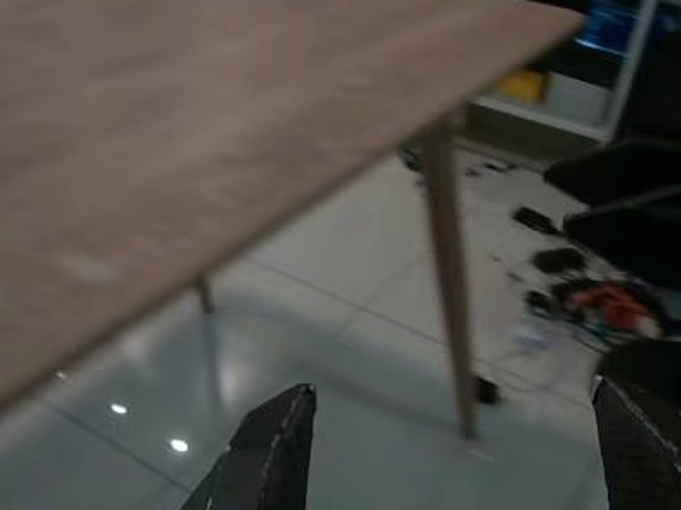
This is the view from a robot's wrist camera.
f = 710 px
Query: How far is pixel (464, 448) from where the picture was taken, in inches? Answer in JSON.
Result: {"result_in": 43.5}
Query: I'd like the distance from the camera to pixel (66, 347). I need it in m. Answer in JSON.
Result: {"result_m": 0.264}
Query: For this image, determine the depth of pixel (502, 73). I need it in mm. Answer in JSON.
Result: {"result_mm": 536}
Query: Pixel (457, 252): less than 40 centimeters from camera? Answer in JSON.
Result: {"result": false}
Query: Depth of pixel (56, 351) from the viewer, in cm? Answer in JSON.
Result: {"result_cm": 26.2}
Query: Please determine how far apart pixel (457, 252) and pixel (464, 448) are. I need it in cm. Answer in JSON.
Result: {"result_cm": 38.8}
